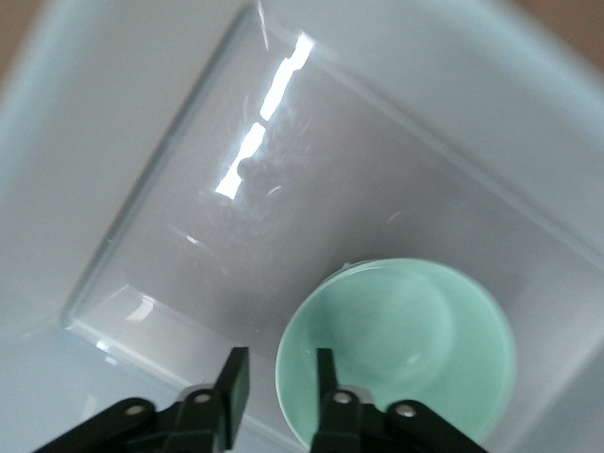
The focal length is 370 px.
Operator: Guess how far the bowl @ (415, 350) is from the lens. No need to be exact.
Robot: 9 inches
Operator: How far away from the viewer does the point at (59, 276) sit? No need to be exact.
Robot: 9 inches
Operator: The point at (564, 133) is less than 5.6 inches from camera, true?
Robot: Nope
